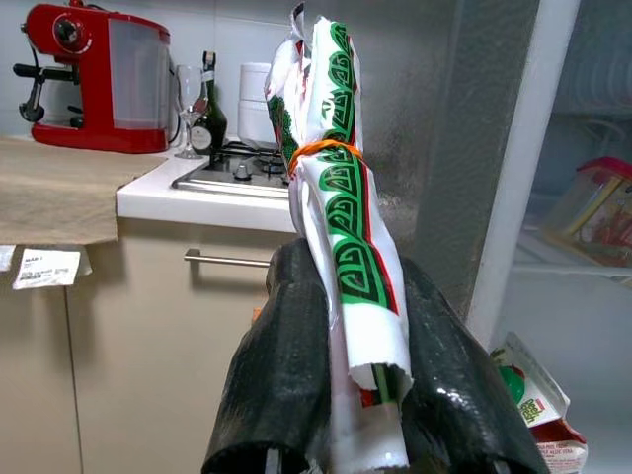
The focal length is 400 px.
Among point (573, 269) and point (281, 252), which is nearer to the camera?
point (281, 252)

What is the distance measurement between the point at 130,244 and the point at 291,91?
490mm

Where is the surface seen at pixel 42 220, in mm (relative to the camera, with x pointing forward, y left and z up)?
(498, 340, 13)

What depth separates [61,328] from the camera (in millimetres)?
580

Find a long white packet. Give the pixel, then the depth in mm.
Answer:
[345, 227], 74 mm

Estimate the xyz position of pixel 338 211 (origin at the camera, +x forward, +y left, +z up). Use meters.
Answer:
(0.078, -0.005, 0.004)

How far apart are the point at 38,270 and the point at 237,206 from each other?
0.858 ft

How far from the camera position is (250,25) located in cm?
92.5

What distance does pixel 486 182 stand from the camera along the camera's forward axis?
0.395 ft

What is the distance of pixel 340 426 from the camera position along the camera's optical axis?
61 mm

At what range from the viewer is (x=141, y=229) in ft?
1.761

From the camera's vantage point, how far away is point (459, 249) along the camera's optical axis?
127 millimetres

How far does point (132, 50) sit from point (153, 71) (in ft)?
0.177

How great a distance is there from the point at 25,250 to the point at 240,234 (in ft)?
0.881

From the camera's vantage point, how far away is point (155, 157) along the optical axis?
806 millimetres

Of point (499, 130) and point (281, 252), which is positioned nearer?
point (281, 252)

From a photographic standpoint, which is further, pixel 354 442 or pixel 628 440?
pixel 628 440

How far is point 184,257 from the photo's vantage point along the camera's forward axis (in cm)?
53.8
